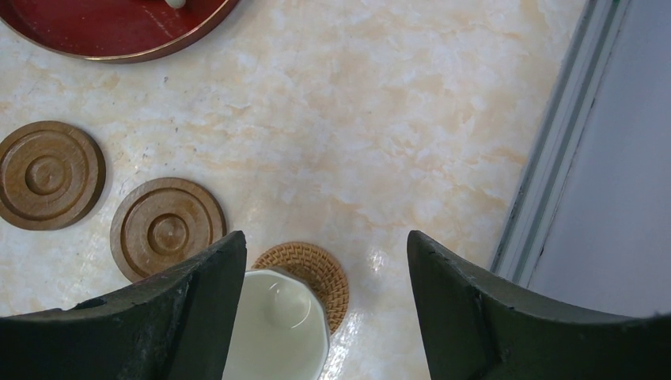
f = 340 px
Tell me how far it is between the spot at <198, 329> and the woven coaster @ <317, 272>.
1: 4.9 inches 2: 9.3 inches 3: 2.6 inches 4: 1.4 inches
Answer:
2
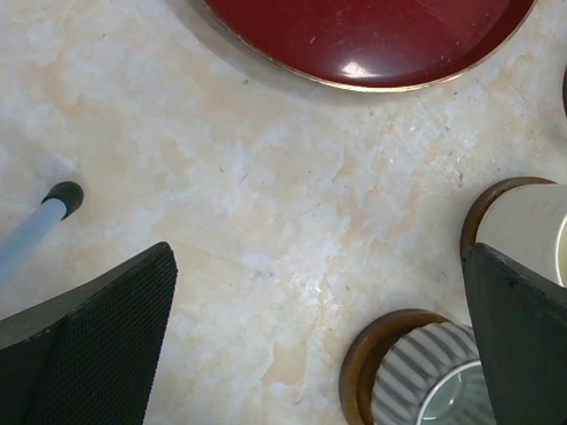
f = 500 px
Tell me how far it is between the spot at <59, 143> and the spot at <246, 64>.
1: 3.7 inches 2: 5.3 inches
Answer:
2
